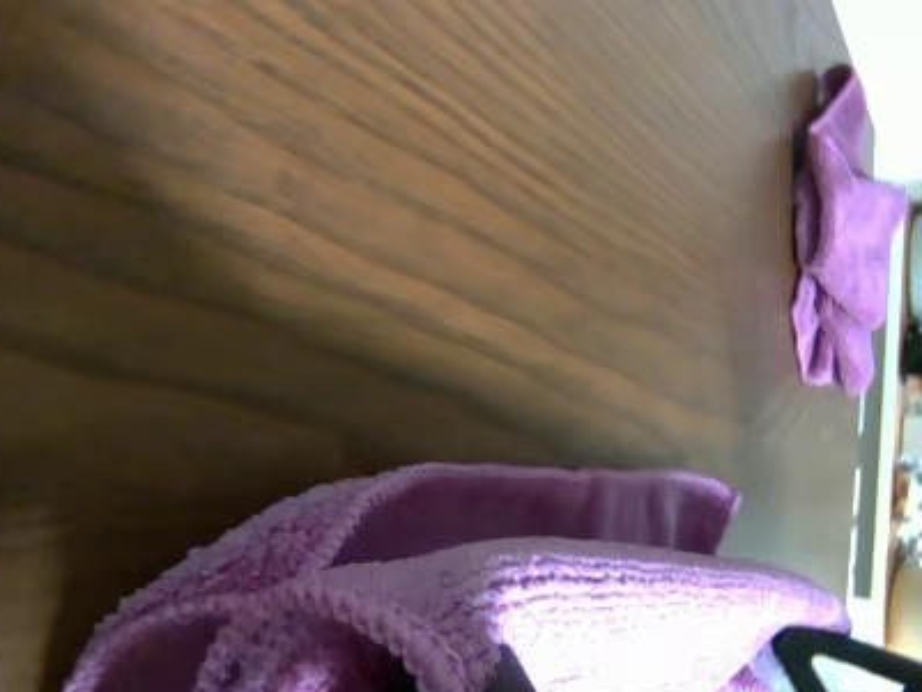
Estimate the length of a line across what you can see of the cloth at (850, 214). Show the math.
Actual size ~ 23.1 cm
Opposite edges: (847, 389), (853, 72)
Size in pixels = sqrt((853 - 847)**2 + (389 - 72)**2) = 317 px
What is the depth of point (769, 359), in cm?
47.0
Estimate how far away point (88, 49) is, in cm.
11.0
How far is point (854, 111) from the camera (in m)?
0.530
